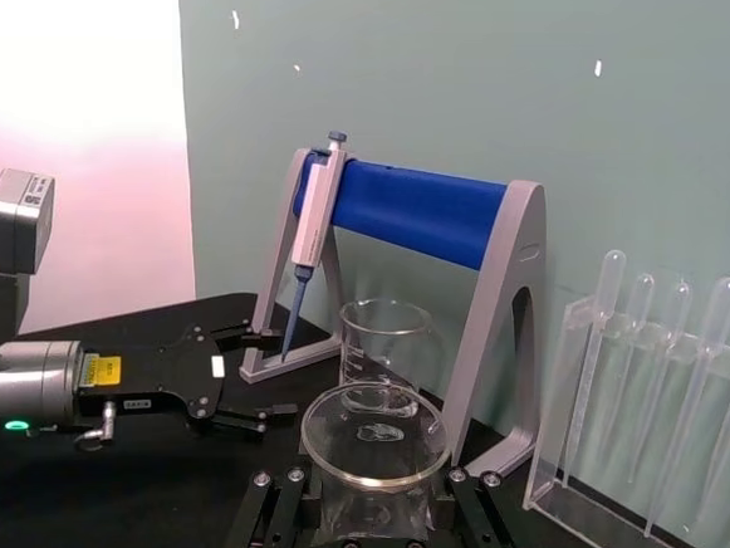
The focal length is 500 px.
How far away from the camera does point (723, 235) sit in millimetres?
355

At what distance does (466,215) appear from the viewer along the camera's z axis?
39.9cm

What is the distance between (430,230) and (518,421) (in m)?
0.218

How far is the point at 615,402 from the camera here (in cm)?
42.7

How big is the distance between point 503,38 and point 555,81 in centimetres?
6.9

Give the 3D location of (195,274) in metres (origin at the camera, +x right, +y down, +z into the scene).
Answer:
(-0.389, 0.002, 1.122)

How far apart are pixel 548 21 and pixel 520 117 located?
79mm

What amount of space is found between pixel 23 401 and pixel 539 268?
14.91 inches

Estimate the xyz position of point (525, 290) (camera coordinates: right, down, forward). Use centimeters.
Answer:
(13.0, 1.4, 40.4)

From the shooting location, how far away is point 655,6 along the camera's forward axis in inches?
14.33

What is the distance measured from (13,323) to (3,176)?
0.086 metres

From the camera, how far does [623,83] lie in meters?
0.387

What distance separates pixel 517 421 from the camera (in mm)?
493

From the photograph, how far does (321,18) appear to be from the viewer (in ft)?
2.111

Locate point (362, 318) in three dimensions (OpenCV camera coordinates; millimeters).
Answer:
(-3, 50, 549)

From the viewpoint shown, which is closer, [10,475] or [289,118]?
[10,475]

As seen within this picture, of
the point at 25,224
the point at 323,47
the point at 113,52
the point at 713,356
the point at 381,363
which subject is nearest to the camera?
the point at 25,224

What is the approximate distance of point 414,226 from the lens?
0.438 meters

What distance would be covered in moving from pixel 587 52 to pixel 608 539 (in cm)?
39.1

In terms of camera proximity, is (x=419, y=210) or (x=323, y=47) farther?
(x=323, y=47)

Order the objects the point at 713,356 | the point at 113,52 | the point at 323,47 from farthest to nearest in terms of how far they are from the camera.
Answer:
the point at 113,52 > the point at 323,47 > the point at 713,356

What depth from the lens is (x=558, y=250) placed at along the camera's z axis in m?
0.450

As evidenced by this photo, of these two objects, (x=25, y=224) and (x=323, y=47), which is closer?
(x=25, y=224)
